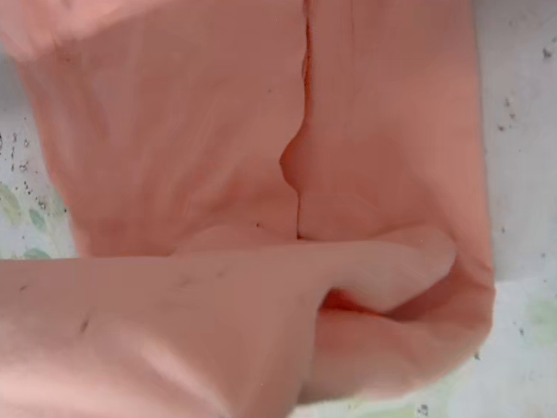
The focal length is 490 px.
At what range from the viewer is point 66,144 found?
33.0cm

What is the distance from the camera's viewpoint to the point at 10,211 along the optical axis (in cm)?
39.0

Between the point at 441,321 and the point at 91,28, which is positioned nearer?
the point at 441,321

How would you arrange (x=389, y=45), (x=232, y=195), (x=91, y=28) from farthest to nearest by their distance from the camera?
(x=91, y=28), (x=232, y=195), (x=389, y=45)

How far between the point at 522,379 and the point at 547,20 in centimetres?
14.4

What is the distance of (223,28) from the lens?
0.837 ft

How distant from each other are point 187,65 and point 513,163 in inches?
6.75

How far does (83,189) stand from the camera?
33.0 centimetres

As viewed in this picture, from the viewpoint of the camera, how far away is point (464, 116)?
0.215 m

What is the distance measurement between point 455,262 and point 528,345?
1.77 inches

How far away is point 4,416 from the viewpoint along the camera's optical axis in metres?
0.155

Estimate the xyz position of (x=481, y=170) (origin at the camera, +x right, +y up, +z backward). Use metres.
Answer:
(0.086, 0.016, -0.217)

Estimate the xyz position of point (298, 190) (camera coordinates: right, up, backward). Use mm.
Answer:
(9, 9, -255)

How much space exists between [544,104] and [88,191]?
0.270m

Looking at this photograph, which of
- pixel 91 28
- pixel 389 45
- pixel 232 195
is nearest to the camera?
pixel 389 45

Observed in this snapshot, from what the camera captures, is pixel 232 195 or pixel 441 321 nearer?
pixel 441 321

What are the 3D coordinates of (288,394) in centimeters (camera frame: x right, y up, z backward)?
(0.2, -3.4, -10.1)

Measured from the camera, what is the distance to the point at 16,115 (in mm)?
360

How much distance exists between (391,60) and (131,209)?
0.598ft

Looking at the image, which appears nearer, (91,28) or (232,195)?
(232,195)

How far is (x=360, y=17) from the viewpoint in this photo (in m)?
0.225

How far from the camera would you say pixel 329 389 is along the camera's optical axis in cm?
15.1

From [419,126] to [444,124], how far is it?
0.011m
